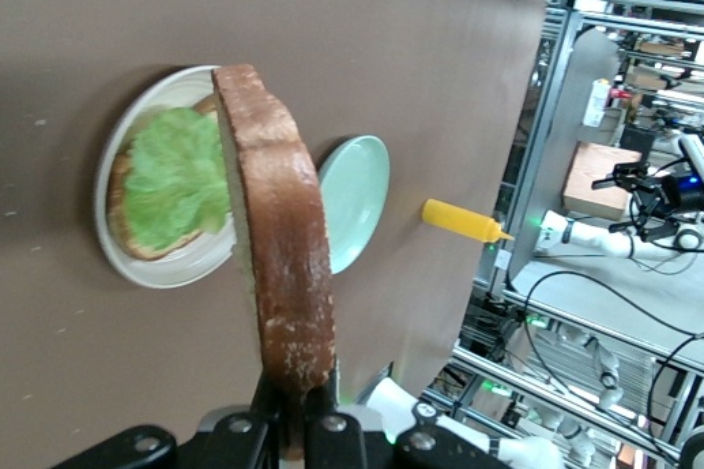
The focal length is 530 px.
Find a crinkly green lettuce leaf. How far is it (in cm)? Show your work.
Location: (174, 183)
Edges: (162, 111), (182, 237)
Span in the image = √((182 - 162)² + (237 - 111)²) = 128 px
True span ≈ 10.1 cm
Distance = focal length × true span / span in the image = 530 × 10.1 / 128 = 41.8 cm
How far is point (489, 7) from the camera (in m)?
1.051
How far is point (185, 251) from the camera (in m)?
0.490
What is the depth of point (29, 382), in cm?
40.2
